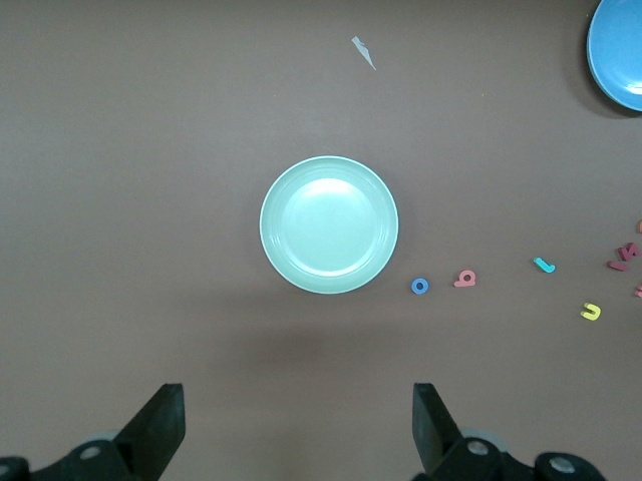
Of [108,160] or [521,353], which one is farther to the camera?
[521,353]

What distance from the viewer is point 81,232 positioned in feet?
1.873

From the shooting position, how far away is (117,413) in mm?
602

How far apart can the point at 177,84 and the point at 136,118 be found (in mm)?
76

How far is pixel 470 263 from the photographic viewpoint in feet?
1.937

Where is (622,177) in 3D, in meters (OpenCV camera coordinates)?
(0.450, -0.101, 0.581)

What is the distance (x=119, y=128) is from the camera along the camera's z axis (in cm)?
55.6

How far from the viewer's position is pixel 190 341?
0.592 m

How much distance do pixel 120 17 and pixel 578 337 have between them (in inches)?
32.71

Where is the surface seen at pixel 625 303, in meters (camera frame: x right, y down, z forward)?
(0.472, 0.091, 0.603)

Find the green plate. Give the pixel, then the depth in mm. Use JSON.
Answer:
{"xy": [330, 225], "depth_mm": 574}

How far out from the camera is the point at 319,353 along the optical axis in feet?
1.967

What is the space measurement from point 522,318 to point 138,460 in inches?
24.00

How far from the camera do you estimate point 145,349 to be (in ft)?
1.943

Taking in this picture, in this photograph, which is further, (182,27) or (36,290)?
(36,290)

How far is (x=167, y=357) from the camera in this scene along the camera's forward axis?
1.950ft

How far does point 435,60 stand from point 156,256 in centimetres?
49.8
